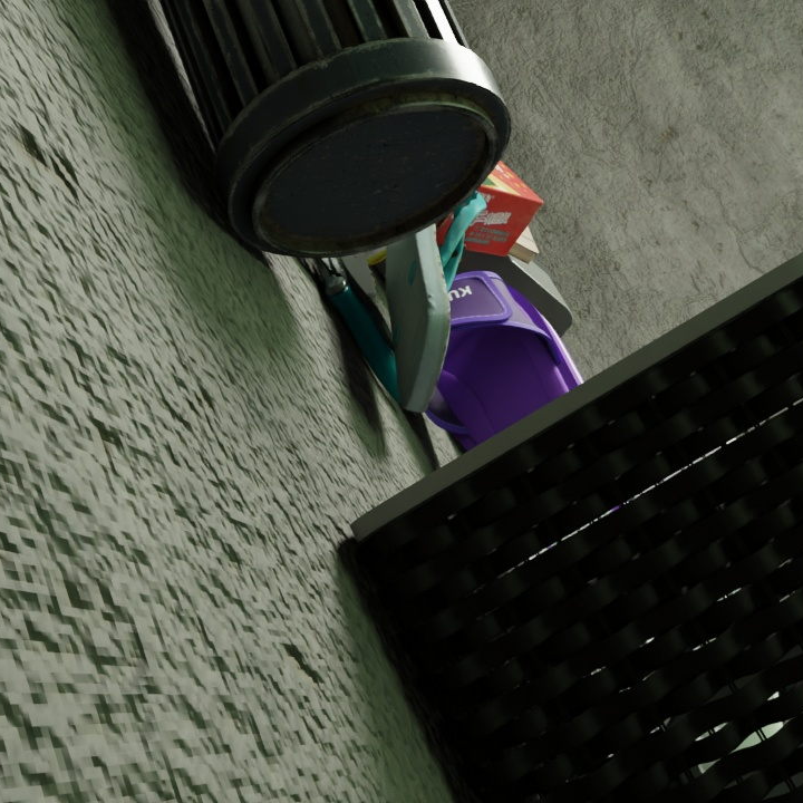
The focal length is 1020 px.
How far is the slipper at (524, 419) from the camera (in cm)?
68.8
